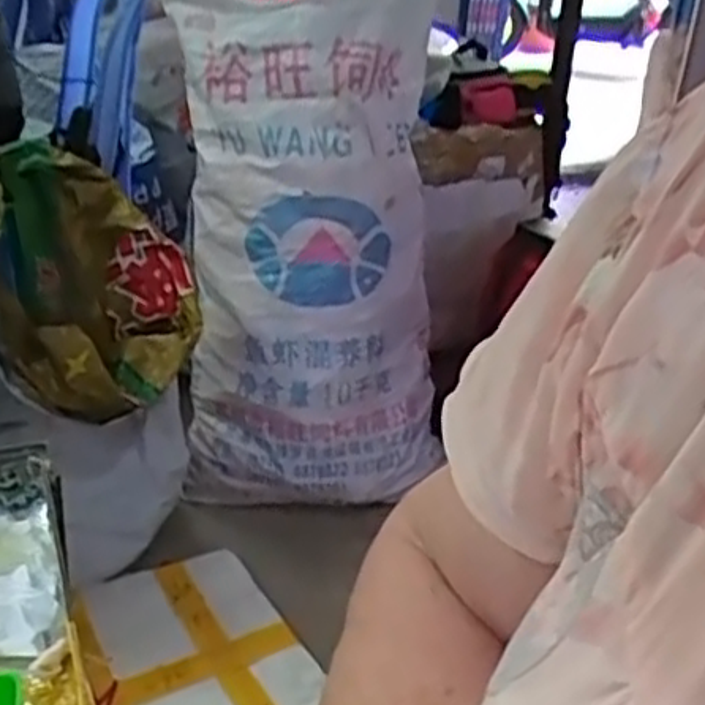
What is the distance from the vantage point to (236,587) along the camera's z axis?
1442 millimetres

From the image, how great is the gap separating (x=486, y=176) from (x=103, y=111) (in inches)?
27.45

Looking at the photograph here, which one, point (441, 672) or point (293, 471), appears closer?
point (441, 672)

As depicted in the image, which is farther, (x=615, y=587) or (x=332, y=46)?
(x=332, y=46)

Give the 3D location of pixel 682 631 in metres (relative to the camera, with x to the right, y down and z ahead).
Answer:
(0.068, 0.057, 0.200)

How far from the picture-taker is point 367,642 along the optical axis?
1.138 feet

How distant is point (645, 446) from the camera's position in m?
0.230

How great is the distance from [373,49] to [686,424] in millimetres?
1177

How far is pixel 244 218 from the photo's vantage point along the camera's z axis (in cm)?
140.8

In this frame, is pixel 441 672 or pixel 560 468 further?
pixel 441 672

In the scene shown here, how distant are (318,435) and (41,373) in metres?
0.469

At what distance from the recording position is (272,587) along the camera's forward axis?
1.484 metres

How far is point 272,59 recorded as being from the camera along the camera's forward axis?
4.360 feet

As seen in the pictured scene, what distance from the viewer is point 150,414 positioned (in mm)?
1530

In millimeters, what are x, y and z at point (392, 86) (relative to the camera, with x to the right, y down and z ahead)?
(55, -368, 1374)

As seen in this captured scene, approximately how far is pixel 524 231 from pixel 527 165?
5.24 inches

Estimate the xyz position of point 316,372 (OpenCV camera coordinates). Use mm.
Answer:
(-54, 30, 1481)

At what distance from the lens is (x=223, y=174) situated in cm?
138.6

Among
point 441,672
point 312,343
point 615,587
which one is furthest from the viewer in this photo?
point 312,343

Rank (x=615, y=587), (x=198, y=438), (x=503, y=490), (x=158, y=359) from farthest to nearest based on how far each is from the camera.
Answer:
(x=198, y=438)
(x=158, y=359)
(x=503, y=490)
(x=615, y=587)

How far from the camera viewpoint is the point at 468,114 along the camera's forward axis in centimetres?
190.2

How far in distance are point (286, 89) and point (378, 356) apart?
0.418 meters

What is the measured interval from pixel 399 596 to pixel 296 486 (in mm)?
1245
